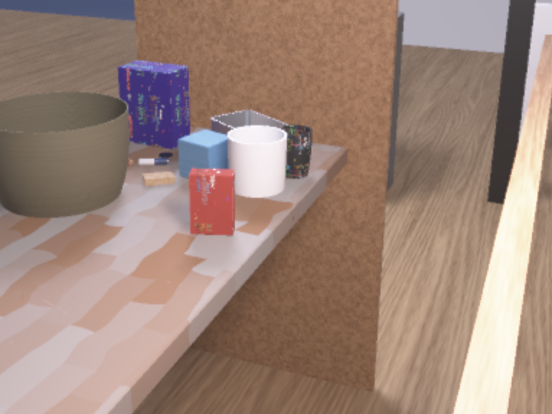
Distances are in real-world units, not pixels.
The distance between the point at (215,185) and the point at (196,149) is 18.0 centimeters.
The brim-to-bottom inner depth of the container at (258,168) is 7.5 centimeters.
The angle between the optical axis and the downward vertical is 66 deg.
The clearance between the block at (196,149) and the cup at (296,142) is 6.5 centimeters.
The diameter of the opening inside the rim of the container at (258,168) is 7.9 centimeters.
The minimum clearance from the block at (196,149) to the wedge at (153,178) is 0.9 centimeters.
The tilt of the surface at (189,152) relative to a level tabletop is 90 deg.
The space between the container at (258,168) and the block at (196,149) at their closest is 1.6 centimeters.
